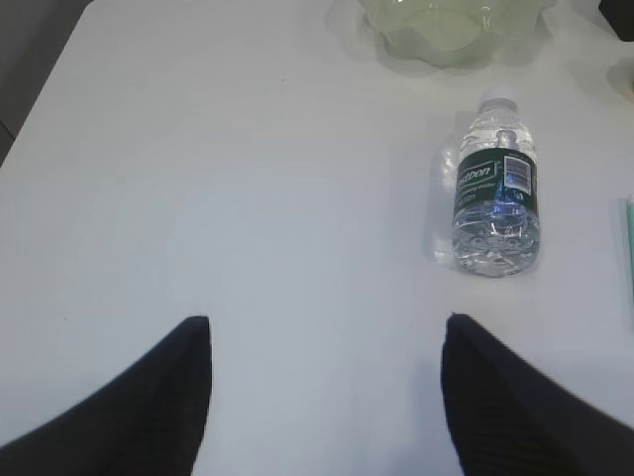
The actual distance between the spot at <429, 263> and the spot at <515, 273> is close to 6.4 cm.
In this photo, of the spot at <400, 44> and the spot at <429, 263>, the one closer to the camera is the spot at <429, 263>.
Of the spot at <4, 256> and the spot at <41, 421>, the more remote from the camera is the spot at <4, 256>.
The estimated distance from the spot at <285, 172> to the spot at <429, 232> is 14.2 cm.
